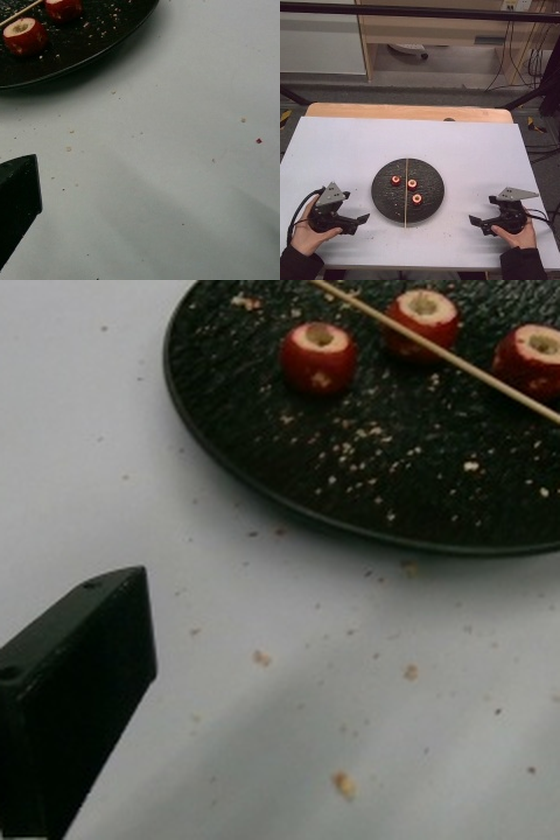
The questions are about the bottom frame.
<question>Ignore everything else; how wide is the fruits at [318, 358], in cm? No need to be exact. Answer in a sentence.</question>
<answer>The real width of the fruits at [318, 358] is roughly 3 cm.</answer>
